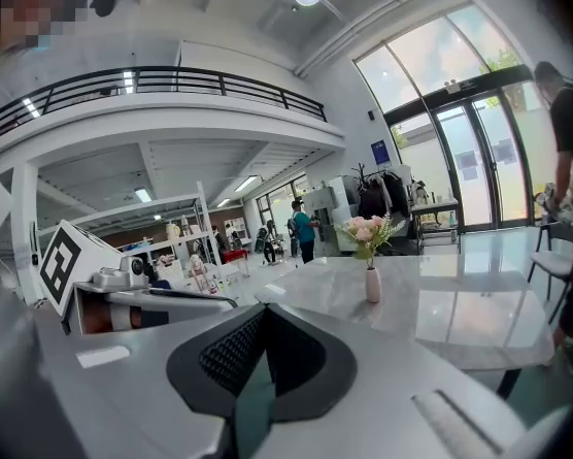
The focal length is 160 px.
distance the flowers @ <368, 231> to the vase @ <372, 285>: 19 cm
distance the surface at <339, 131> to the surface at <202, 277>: 398 cm
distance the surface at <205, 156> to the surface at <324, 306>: 316 cm
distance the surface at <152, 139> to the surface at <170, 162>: 119 cm
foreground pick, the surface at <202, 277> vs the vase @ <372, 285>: The vase @ <372, 285>
